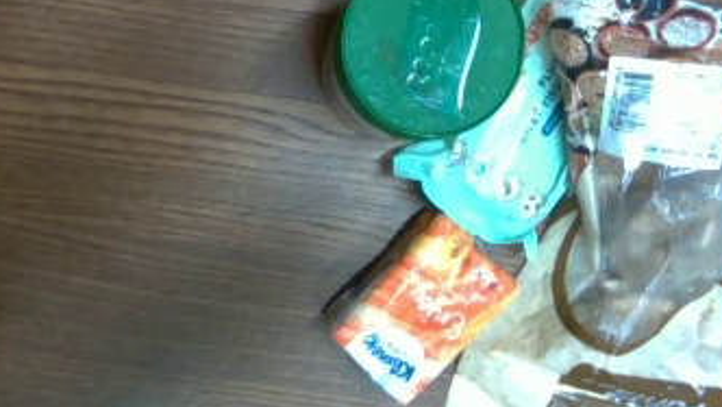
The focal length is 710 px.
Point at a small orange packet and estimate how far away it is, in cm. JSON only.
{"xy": [425, 297], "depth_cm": 31.0}
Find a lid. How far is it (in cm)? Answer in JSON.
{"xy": [429, 53], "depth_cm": 24.2}
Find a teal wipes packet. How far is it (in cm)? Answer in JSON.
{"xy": [492, 173], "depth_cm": 30.7}
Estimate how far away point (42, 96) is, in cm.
32.2
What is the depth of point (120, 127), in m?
0.325
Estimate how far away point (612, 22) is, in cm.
29.6
